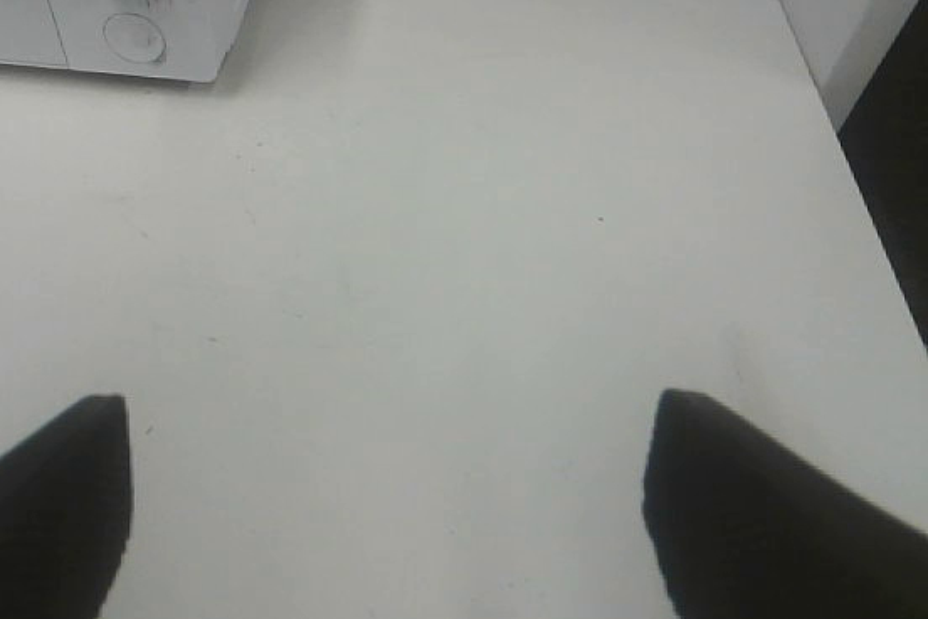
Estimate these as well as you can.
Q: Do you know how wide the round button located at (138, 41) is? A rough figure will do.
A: 4 cm
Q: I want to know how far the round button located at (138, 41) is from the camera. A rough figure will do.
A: 50 cm
